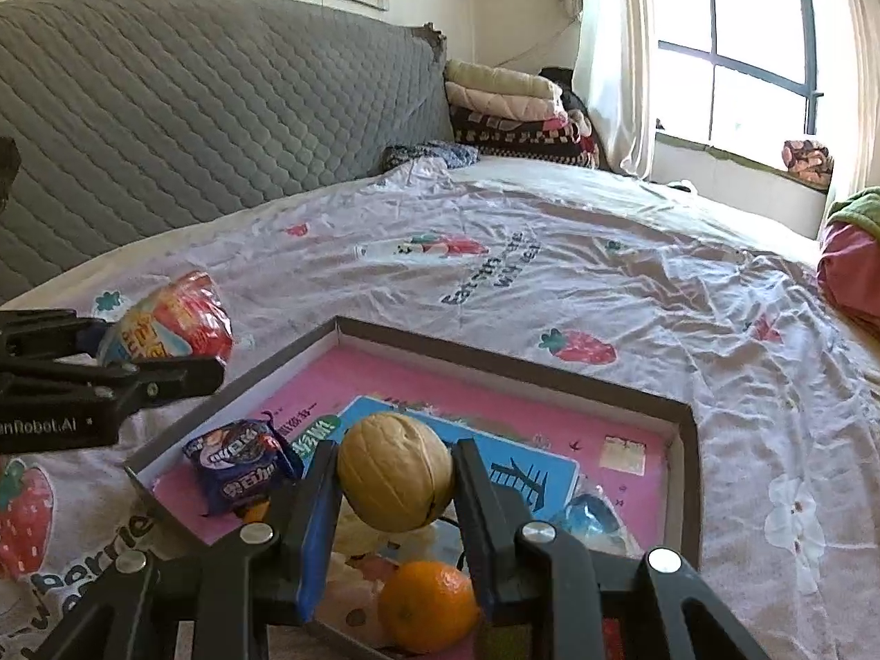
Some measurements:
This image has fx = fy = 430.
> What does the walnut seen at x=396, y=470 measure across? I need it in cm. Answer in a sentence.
A gripper closing on the walnut seen at x=396, y=470 needs an opening of about 2.9 centimeters.
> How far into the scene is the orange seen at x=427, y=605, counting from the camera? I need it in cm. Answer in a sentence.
In camera coordinates, the orange seen at x=427, y=605 has a depth of 14.0 centimeters.
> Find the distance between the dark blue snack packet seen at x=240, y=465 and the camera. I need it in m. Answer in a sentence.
The dark blue snack packet seen at x=240, y=465 lies at roughly 0.221 meters from the camera.
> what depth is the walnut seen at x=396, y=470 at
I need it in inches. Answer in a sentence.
Along the camera's viewing axis, the walnut seen at x=396, y=470 is 3.9 inches out.
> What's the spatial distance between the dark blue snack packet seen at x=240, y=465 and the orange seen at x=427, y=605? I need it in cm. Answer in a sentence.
distance from the dark blue snack packet seen at x=240, y=465 to the orange seen at x=427, y=605 is roughly 13.3 centimeters
